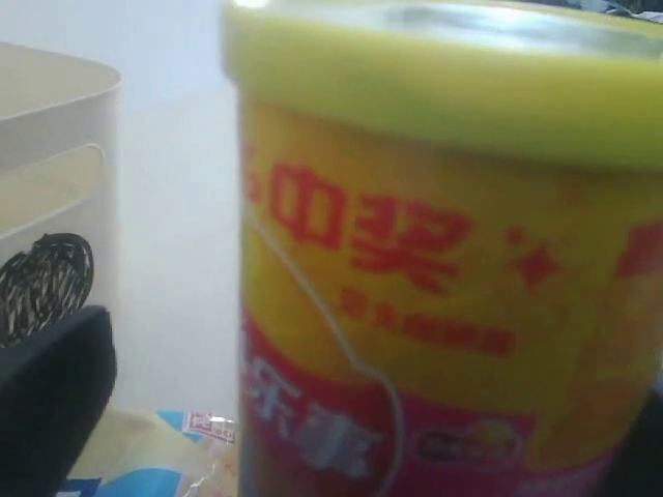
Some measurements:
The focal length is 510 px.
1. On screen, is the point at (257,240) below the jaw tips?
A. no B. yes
A
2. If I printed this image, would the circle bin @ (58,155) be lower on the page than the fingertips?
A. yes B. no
B
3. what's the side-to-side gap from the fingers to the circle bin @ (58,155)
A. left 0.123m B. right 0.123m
A
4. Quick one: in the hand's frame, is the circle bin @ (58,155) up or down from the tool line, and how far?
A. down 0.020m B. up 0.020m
B
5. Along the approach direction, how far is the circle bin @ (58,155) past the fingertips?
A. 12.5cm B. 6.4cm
A
